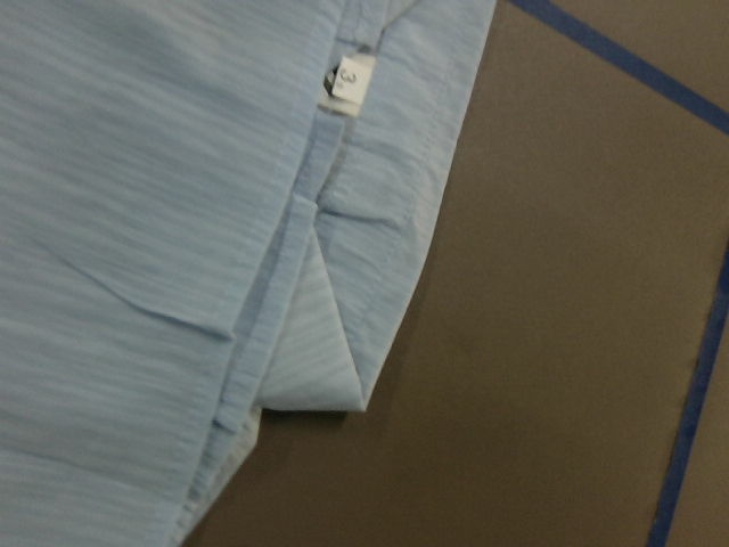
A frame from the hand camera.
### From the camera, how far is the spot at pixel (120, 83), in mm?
169

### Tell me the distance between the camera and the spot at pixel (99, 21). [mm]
167

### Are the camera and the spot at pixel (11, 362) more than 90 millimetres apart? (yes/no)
yes

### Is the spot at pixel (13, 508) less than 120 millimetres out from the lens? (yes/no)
no

